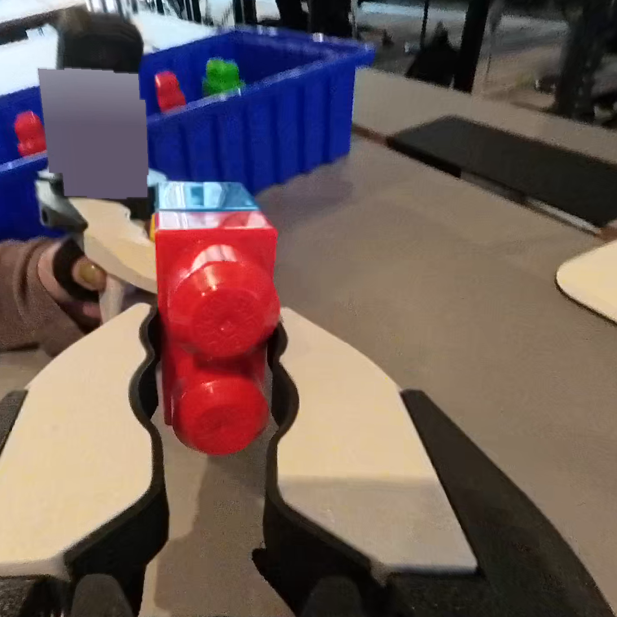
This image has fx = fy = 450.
<question>Now determine: the grey table located at (x=497, y=332) or point (x=388, y=485), which is farther from the camera? Format: JSON</question>
<answer>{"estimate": "grey table located at (x=497, y=332)"}</answer>
<question>Which of the blue bin located at (x=262, y=132) and the blue block located at (x=206, y=196) is at the greater distance from the camera? Format: JSON</question>
<answer>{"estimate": "blue bin"}</answer>
<question>Looking at this photo, what's the depth of the red block located at (x=215, y=332)? Report lengths in cm. Format: JSON</question>
<answer>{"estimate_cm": 10.3}</answer>
<question>what is distance of point (x=163, y=27) to the camera
Report lengths in cm. Format: JSON</question>
<answer>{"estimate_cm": 132.5}</answer>
<question>farther from camera: point (x=369, y=60) or point (x=230, y=603)? Format: JSON</question>
<answer>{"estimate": "point (x=369, y=60)"}</answer>
<question>Find the distance between point (x=157, y=516) and the camera. Report lengths in cm. Format: JSON</question>
<answer>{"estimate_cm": 6.7}</answer>
<question>Report the point-to-point distance between point (x=369, y=60) and the red block located at (x=215, y=332). Report lengths in cm. Format: JSON</question>
<answer>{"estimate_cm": 44.4}</answer>
